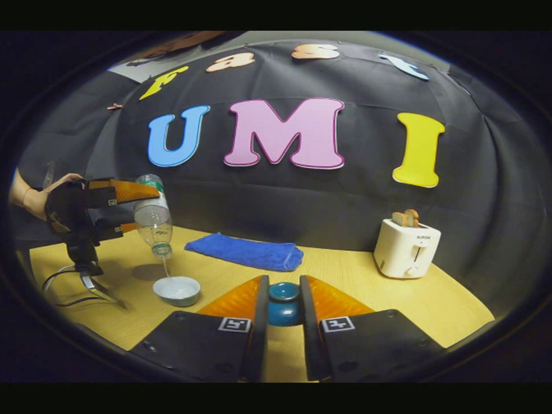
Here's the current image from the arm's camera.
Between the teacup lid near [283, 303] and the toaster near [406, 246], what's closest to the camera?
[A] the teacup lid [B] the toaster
A
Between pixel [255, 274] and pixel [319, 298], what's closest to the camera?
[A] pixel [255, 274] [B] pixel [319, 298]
B
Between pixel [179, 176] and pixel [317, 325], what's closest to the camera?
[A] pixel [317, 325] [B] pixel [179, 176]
A
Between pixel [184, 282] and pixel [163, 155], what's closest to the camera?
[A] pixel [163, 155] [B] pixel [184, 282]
B
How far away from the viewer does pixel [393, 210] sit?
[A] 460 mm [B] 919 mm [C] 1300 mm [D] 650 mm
A
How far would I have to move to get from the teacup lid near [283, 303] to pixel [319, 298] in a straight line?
28 mm
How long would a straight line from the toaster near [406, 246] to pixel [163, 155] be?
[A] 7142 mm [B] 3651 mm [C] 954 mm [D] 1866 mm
C
